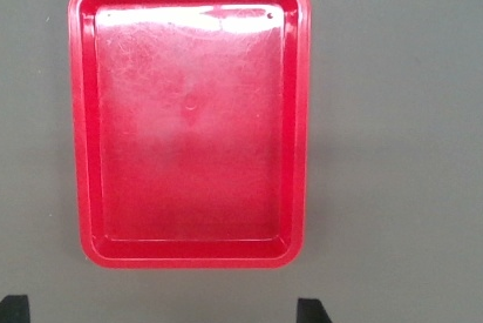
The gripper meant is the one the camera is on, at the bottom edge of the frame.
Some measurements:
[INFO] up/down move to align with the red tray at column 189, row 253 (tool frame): 117 millimetres down
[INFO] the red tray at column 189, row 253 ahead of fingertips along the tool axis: 374 millimetres
